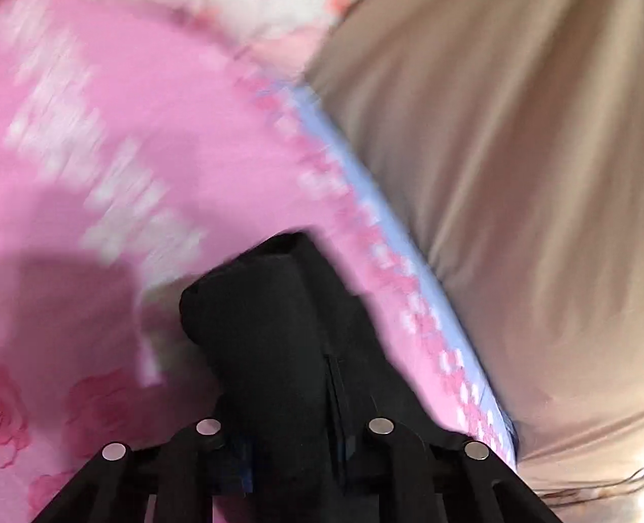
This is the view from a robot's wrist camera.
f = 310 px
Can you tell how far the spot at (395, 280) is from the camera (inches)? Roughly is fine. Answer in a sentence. The spot at (395, 280) has a depth from the camera of 15 inches.
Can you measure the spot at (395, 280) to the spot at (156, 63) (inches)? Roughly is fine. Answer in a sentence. Measured in 3D, the distance from the spot at (395, 280) to the spot at (156, 63) is 14 inches.
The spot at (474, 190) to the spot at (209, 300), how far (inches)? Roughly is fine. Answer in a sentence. In the real scene, the spot at (474, 190) and the spot at (209, 300) are separated by 17 inches, point to point.
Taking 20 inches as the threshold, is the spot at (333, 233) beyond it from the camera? No.
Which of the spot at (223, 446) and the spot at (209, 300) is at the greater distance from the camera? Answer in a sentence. Of the spot at (223, 446) and the spot at (209, 300), the one with the larger depth is the spot at (209, 300).
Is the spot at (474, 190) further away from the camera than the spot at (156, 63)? Yes.
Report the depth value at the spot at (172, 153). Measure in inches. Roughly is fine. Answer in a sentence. Relative to the camera, the spot at (172, 153) sits at a depth of 7 inches.
